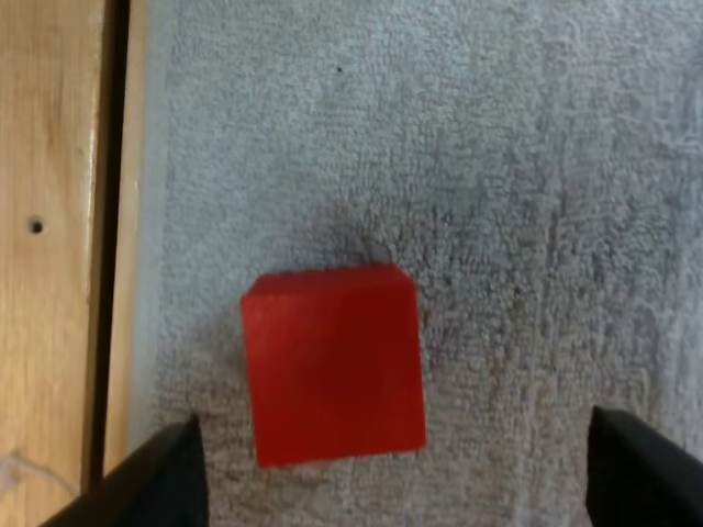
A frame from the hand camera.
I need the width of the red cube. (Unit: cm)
3.9
